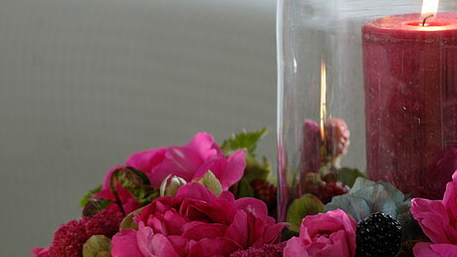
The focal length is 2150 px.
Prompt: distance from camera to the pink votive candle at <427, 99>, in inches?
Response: 46 in

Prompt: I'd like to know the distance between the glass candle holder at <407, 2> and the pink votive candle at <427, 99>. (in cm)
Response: 6 cm

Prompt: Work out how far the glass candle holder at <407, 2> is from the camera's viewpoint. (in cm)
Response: 118 cm

